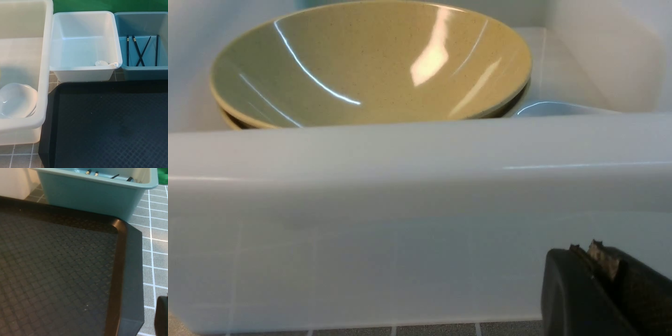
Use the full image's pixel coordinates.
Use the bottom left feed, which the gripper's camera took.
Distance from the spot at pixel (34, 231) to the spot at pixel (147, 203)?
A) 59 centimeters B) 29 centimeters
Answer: B
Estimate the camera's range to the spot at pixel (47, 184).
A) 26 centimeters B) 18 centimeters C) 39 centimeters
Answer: C
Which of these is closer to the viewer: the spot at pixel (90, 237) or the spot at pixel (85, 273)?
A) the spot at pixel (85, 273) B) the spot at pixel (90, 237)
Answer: A
